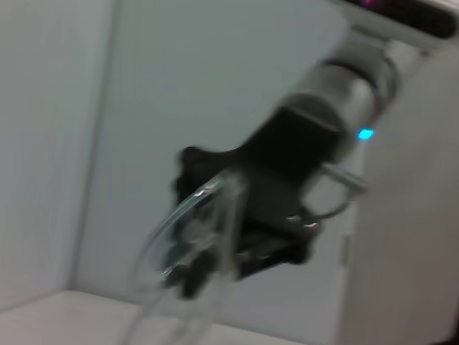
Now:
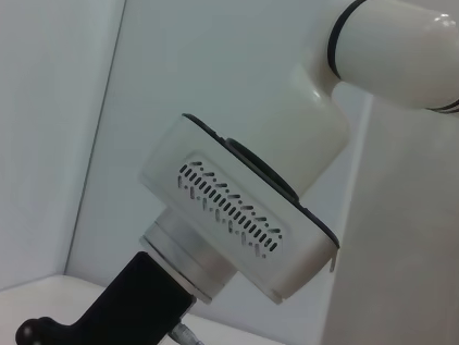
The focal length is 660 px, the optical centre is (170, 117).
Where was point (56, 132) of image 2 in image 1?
[52, 143]
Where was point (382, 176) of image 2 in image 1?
[389, 167]
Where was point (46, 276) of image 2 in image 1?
[52, 293]
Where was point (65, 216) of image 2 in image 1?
[69, 228]
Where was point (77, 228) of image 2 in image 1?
[82, 240]
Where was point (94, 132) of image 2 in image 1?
[92, 141]
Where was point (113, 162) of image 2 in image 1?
[114, 171]
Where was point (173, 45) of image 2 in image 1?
[166, 47]
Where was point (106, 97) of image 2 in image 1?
[101, 105]
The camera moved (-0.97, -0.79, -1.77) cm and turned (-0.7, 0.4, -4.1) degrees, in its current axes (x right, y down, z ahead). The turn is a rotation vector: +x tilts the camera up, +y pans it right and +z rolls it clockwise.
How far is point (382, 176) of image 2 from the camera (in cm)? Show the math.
Match in image 1: (389, 167)
Lens distortion: small
With the camera's turn undone = (389, 167) rotated by (0.7, -0.4, 4.1) degrees = (380, 174)
Parallax in x = 380 - 382 = -2 px, too small to triangulate
Depth ≈ 177.1 cm
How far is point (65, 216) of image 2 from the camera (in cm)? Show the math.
Match in image 1: (69, 228)
Lens distortion: small
With the camera's turn undone = (69, 228) rotated by (0.7, -0.4, 4.1) degrees = (57, 212)
Parallax in x = 57 - 65 = -8 px, too small to triangulate
Depth ≈ 101.4 cm
